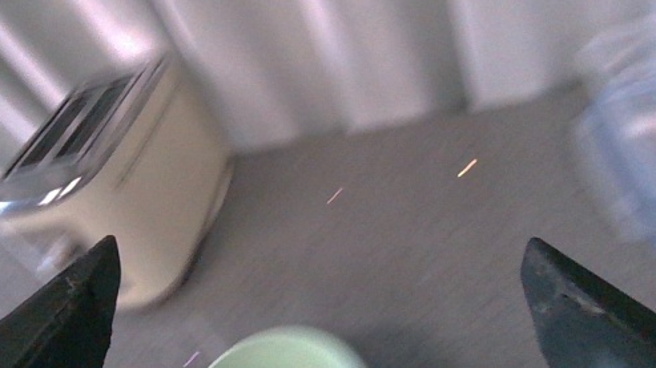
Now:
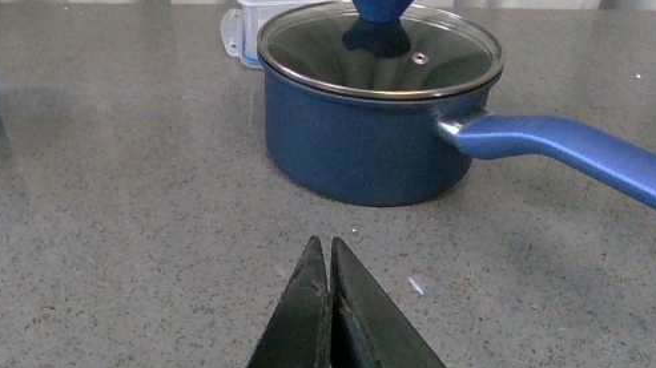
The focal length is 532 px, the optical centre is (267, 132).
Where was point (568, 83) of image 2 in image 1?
out of view
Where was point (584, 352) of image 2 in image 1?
out of view
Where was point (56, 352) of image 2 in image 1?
out of view
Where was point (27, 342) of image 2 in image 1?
out of view
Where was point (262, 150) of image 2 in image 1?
out of view
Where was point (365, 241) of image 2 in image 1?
out of view
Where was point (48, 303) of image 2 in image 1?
out of view
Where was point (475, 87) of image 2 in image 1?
out of view
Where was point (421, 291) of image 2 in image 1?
out of view
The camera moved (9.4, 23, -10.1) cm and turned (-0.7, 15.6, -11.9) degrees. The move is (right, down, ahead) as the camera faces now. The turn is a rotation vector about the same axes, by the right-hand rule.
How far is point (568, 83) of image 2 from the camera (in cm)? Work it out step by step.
Same point in image 1: out of view, so can't triangulate
Depth by eye ≈ 52.6 cm
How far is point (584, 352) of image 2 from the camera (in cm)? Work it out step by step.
Same point in image 1: out of view, so can't triangulate
Depth by eye ≈ 25.8 cm
